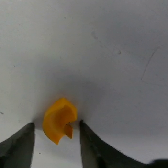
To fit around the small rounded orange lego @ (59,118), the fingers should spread 2 centimetres.
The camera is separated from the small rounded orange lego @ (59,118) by 13 centimetres.
